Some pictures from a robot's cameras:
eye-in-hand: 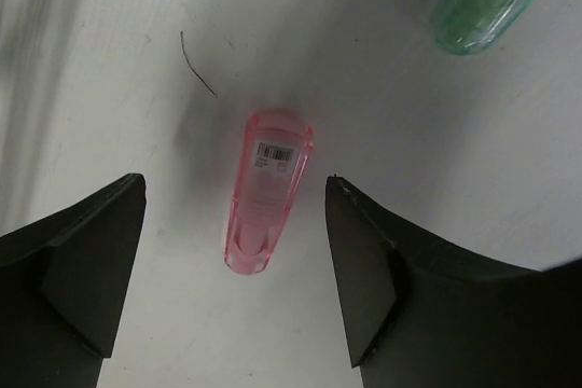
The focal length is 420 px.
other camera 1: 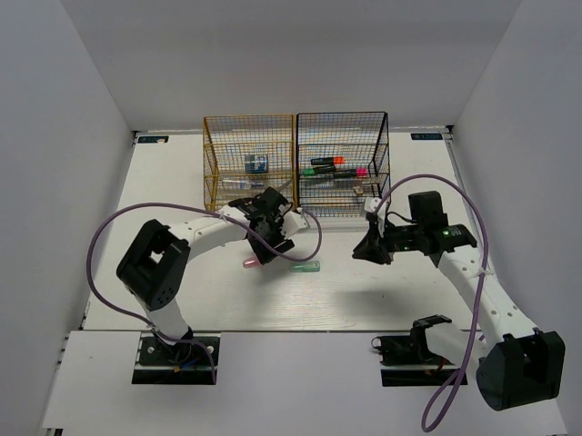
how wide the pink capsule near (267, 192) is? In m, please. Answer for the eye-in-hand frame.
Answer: 0.026 metres
